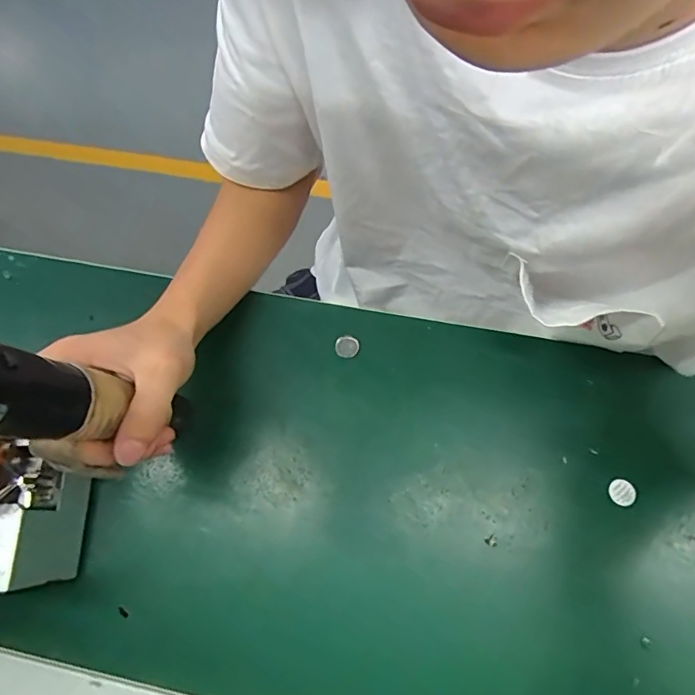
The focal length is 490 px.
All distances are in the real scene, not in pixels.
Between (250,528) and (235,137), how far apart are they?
300mm

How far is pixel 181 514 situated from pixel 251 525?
53 millimetres

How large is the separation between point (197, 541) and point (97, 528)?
74 mm

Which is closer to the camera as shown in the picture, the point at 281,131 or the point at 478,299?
the point at 281,131

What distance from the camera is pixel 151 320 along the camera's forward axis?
33.2 centimetres

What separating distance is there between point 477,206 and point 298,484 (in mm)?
237

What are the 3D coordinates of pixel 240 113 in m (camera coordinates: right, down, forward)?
(-0.080, -0.174, 0.366)

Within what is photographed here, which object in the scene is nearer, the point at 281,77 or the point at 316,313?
the point at 281,77

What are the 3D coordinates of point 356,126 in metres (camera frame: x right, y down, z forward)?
(0.006, -0.156, 0.346)

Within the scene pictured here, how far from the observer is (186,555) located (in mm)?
358

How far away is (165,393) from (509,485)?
253 millimetres

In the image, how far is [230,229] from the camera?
0.398 meters

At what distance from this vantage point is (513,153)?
10.10 inches

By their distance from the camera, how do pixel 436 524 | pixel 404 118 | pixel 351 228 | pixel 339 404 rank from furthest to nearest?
pixel 351 228
pixel 339 404
pixel 436 524
pixel 404 118

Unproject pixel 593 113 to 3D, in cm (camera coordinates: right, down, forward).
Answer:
(10.8, -10.3, 21.6)

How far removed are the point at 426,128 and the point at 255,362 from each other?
0.216 m

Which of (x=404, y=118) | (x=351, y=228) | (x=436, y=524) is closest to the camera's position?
(x=404, y=118)

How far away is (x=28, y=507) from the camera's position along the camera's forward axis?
0.298 metres

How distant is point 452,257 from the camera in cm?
44.7

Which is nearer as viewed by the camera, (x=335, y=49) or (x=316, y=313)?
(x=335, y=49)

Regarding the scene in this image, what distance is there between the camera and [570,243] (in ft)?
0.940

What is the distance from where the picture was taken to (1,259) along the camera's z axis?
44.2 cm

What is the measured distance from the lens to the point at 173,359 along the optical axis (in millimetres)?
294
